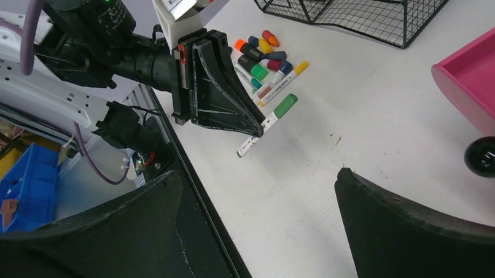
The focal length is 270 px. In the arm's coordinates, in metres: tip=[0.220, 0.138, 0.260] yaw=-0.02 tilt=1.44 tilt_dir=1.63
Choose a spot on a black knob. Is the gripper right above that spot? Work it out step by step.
Black knob: pixel (492, 158)
Going straight down, the gripper lands at: (357, 244)
Gap right in the picture ≈ 0.128 m
Gap up in the picture ≈ 0.023 m
Picture right, in the arm's axes = (cos(yaw), sin(yaw)) = (cos(-0.02), sin(-0.02)) = (1.000, -0.020)
Picture up, in the arm's axes = (-sin(yaw), cos(yaw)) = (0.020, 1.000)
Move = gap right * picture right + gap up * picture up = 0.128 * (1.000, -0.020) + 0.023 * (0.020, 1.000) = (0.128, 0.020) m
Target = tip + move = (0.220, 0.138) + (0.128, 0.020) = (0.348, 0.158) m
Distance to move = sqrt(0.128^2 + 0.020^2) = 0.130 m
Lined up (within 0.02 m)? 0.130 >= 0.02, so no
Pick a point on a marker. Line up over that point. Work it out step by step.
Marker: pixel (268, 122)
Going straight down, the gripper lands at: (357, 244)
Gap right in the picture ≈ -0.049 m
Gap up in the picture ≈ 0.120 m
Picture right, in the arm's axes = (cos(yaw), sin(yaw)) = (cos(-0.02), sin(-0.02)) = (1.000, -0.020)
Picture up, in the arm's axes = (-sin(yaw), cos(yaw)) = (0.020, 1.000)
Move = gap right * picture right + gap up * picture up = -0.049 * (1.000, -0.020) + 0.120 * (0.020, 1.000) = (-0.047, 0.121) m
Target = tip + move = (0.220, 0.138) + (-0.047, 0.121) = (0.173, 0.259) m
Distance to move = sqrt((-0.047)^2 + 0.121^2) = 0.130 m
Lined up to begin with (within 0.02 m)? 0.130 >= 0.02, so no
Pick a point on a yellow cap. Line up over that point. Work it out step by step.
Yellow cap: pixel (304, 64)
Going straight down, the gripper lands at: (357, 244)
Gap right in the picture ≈ -0.036 m
Gap up in the picture ≈ 0.330 m
Picture right, in the arm's axes = (cos(yaw), sin(yaw)) = (cos(-0.02), sin(-0.02)) = (1.000, -0.020)
Picture up, in the arm's axes = (-sin(yaw), cos(yaw)) = (0.020, 1.000)
Move = gap right * picture right + gap up * picture up = -0.036 * (1.000, -0.020) + 0.330 * (0.020, 1.000) = (-0.029, 0.331) m
Target = tip + move = (0.220, 0.138) + (-0.029, 0.331) = (0.191, 0.469) m
Distance to move = sqrt((-0.029)^2 + 0.331^2) = 0.332 m
Lined up to begin with (within 0.02 m)? 0.332 >= 0.02, so no
